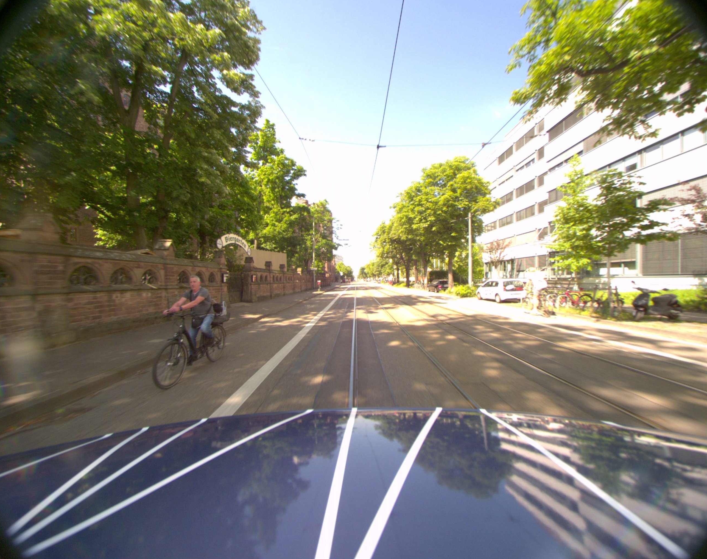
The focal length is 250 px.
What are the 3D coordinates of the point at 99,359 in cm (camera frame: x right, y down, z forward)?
(-533, 168, 525)

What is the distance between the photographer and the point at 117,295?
6960 mm

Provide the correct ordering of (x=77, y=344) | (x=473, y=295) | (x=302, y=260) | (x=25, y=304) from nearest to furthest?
(x=25, y=304)
(x=77, y=344)
(x=473, y=295)
(x=302, y=260)

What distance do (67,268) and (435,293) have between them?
25.5 meters

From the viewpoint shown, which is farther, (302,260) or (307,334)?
(302,260)

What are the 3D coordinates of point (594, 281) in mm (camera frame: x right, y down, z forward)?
(19942, 170, 20502)

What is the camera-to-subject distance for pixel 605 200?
30.5 feet

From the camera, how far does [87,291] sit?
6.40 metres

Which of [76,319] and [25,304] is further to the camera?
[76,319]

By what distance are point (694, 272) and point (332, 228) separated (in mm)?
40514

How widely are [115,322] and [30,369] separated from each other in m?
2.47

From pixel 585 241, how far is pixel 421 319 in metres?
6.88

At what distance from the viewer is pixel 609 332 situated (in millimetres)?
7610

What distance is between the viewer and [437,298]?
786 inches

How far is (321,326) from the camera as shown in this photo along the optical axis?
353 inches

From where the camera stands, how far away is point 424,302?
16.7 m

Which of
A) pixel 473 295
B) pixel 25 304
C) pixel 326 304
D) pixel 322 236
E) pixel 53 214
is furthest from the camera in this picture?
pixel 322 236

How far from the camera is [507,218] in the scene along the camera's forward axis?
35.3 m

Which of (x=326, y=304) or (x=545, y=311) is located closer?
(x=545, y=311)

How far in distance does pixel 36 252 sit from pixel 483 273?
51653 millimetres

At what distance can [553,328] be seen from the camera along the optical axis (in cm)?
810

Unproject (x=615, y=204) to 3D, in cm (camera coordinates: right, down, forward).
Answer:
(893, -255, 848)

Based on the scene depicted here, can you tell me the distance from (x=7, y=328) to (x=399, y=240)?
37.8 metres
